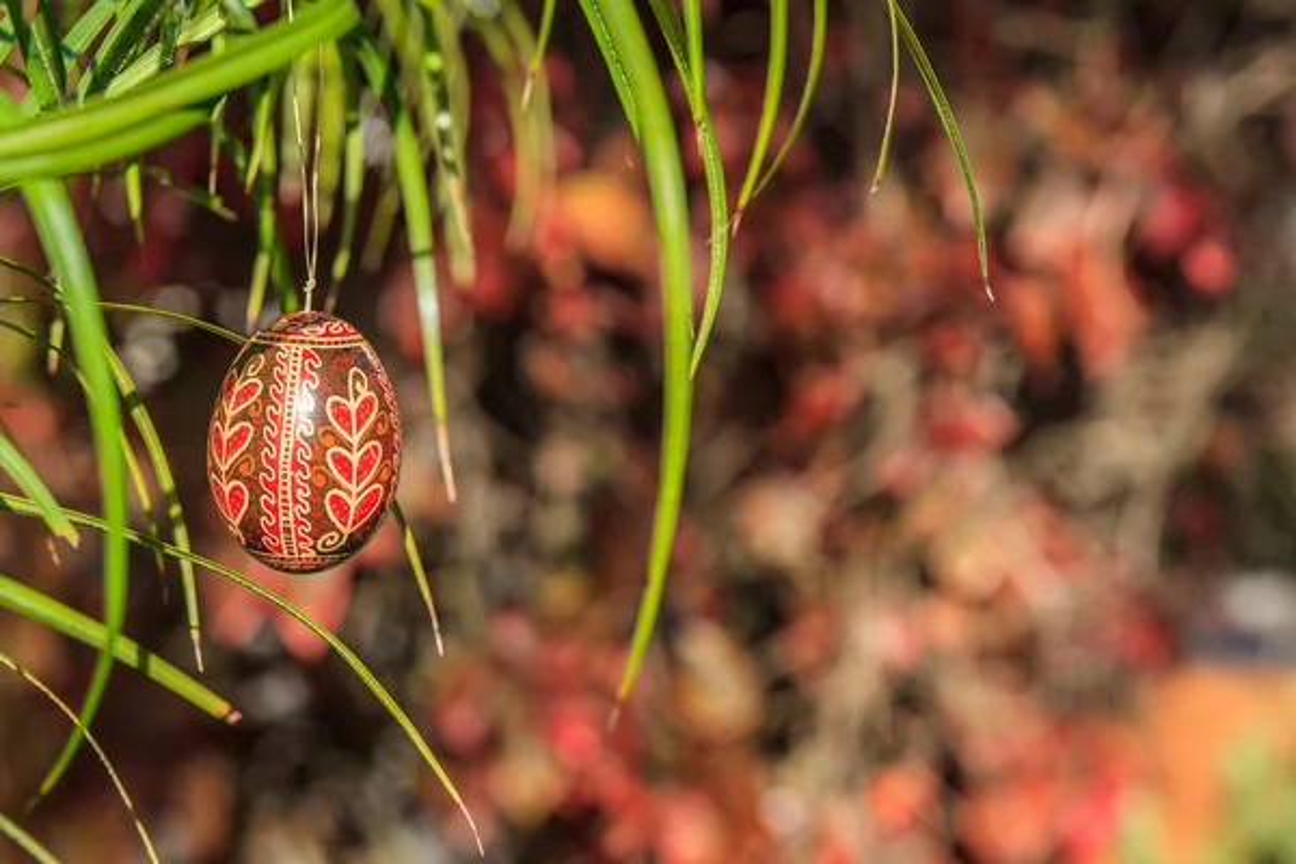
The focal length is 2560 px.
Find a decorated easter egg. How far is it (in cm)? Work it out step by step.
Position in the image: (305, 443)
Opposite edges: (297, 571), (312, 312)
Size in the image = √((312 - 297)² + (571 - 312)²) = 259 px
Actual size ≈ 5.7 cm
Depth = focal length · actual size / size in the image = 2560 · 5.7 / 259 = 56.3 cm
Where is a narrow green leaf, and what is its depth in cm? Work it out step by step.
Position in the image: (417, 243)
Opposite edges: (370, 39), (452, 497)
Size in the image = √((452 - 370)² + (497 - 39)²) = 465 px
Actual size ≈ 10.1 cm
Depth = focal length · actual size / size in the image = 2560 · 10.1 / 465 = 55.6 cm
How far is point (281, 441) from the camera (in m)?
0.563
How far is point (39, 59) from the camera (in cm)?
50.0
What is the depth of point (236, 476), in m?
0.566
